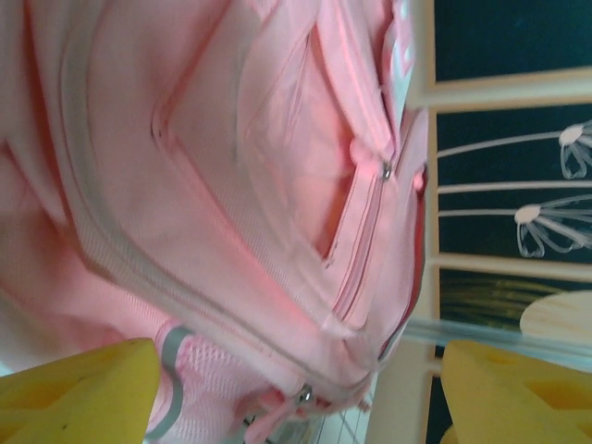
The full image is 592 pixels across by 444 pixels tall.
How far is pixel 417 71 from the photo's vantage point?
477 mm

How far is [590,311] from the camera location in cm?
69.5

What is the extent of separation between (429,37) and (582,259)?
464 millimetres

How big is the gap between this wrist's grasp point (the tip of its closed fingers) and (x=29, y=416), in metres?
0.06

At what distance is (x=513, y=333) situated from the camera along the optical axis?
82.4 cm

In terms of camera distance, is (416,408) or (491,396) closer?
(491,396)

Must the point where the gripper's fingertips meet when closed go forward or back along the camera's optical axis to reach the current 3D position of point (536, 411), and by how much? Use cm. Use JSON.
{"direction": "back", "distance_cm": 3.3}

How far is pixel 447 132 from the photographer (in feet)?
1.74

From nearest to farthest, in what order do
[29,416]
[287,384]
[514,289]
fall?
1. [29,416]
2. [287,384]
3. [514,289]

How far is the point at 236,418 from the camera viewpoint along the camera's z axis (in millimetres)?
192

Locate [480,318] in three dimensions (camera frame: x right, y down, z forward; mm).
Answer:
(423, 215, 826)

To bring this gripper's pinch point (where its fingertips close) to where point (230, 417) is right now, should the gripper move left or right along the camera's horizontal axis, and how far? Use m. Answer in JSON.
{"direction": "left", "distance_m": 0.034}

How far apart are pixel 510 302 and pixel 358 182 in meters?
0.71

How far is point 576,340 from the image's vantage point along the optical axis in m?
0.77

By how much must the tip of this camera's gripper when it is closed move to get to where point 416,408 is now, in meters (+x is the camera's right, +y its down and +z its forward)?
(0.267, 0.370, 0.703)

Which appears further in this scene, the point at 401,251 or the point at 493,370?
the point at 401,251

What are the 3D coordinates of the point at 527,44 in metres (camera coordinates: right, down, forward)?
(0.270, -0.208, 0.419)

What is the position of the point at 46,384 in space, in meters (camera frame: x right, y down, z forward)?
(-0.049, 0.032, 0.071)

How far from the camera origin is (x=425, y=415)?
785 millimetres

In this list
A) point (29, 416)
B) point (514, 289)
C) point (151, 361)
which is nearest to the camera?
point (29, 416)

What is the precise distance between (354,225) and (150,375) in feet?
0.42

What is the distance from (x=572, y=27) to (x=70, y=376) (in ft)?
1.75

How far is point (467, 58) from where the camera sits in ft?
1.48

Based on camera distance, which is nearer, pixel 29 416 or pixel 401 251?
pixel 29 416

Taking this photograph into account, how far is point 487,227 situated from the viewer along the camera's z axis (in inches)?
24.79

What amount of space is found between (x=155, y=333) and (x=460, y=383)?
114 mm

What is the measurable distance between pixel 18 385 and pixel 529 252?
29.10 inches
